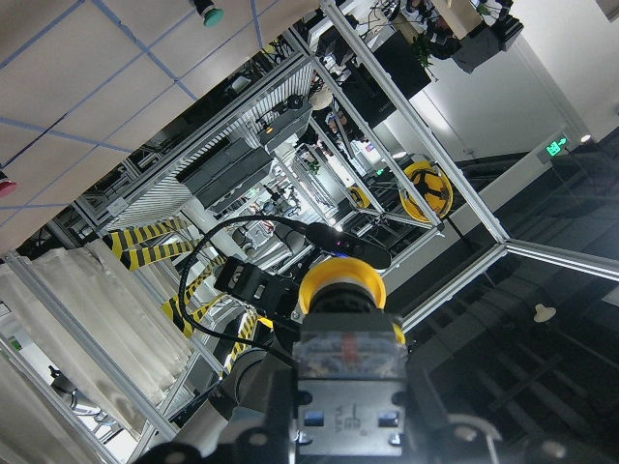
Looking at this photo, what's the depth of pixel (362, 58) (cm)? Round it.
129
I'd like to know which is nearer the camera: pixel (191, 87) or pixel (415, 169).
pixel (191, 87)
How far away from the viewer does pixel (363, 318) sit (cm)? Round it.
16
